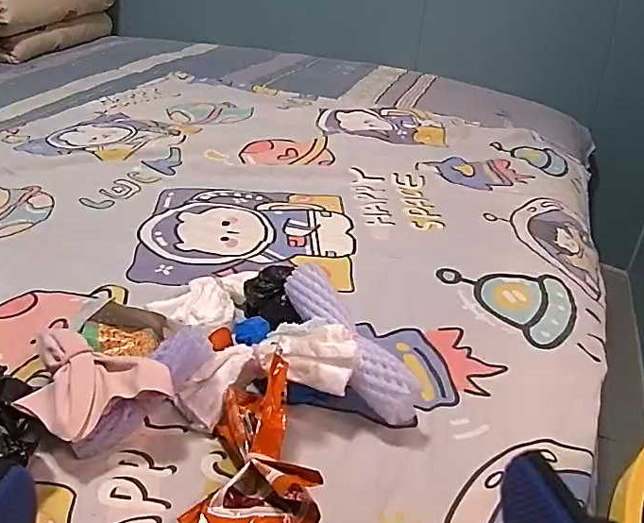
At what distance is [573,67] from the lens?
1629 millimetres

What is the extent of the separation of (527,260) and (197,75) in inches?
42.85

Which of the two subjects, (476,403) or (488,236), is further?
(488,236)

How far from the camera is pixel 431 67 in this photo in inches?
71.13

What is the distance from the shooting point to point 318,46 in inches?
75.26

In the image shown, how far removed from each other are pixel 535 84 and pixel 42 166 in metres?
1.471

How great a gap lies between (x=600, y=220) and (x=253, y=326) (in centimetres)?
164.5

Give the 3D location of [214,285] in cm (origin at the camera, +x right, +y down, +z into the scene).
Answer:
(-10.5, 2.3, 56.5)

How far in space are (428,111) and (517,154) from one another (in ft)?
1.012

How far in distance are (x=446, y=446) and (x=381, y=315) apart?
18.1 centimetres

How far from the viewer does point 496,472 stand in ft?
1.335

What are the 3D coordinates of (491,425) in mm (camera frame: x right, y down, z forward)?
(143, 134, 456)

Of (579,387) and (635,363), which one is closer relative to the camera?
(579,387)

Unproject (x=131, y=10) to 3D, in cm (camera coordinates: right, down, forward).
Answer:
(-74.0, -102.2, 209.4)

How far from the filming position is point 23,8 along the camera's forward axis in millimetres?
1579

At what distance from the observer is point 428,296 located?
0.621m

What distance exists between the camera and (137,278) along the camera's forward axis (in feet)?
1.960

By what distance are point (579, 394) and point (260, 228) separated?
42.5cm

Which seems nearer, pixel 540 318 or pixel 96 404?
pixel 96 404

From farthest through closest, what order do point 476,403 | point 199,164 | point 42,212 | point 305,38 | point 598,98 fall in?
point 305,38, point 598,98, point 199,164, point 42,212, point 476,403

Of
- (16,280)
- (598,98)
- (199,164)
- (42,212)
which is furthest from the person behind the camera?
(598,98)

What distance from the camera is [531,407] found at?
0.479 meters

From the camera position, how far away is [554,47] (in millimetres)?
1624
